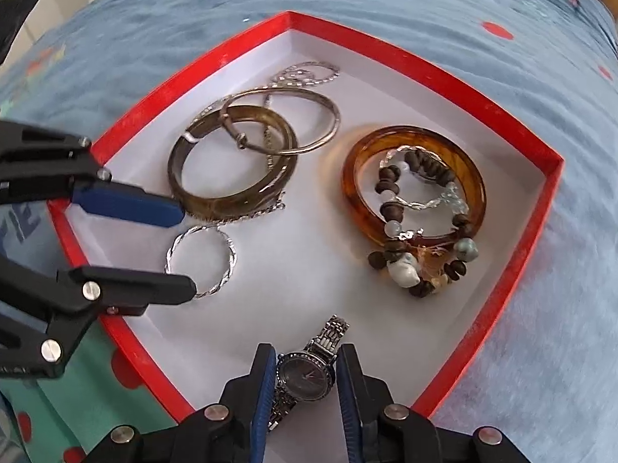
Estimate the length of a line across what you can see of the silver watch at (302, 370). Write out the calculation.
Physical size: about 2.2 cm
Edges: (289, 352), (323, 398)
Apparent size = sqrt((323 - 289)^2 + (398 - 352)^2) = 57 px
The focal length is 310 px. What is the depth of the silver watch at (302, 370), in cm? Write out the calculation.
Depth = focal length * physical size / apparent size = 310 * 2.2 / 57 = 12.0 cm
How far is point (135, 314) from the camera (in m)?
0.110
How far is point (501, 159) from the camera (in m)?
0.142
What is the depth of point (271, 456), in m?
0.109
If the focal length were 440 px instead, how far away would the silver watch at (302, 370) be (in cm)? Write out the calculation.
Depth = focal length * physical size / apparent size = 440 * 2.2 / 57 = 17.0 cm
